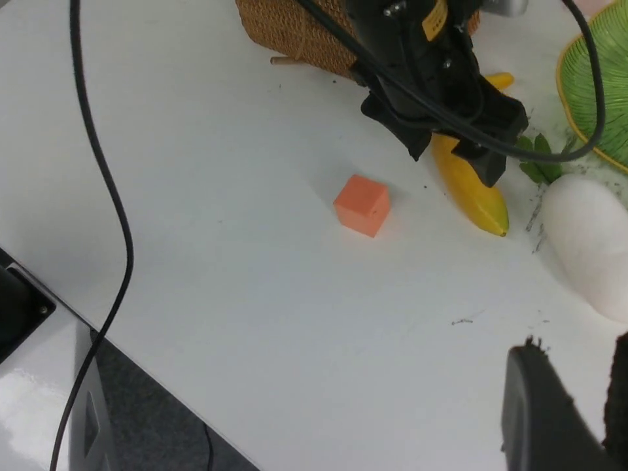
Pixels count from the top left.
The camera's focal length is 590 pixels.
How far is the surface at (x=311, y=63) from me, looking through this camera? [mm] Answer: 672 millimeters
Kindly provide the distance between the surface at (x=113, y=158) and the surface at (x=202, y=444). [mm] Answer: 818 millimeters
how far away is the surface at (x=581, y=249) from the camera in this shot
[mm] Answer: 433 millimeters
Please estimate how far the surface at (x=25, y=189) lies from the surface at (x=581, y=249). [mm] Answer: 580 millimeters
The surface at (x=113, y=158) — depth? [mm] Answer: 675 millimeters
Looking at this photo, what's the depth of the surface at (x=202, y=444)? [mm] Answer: 1292 millimeters
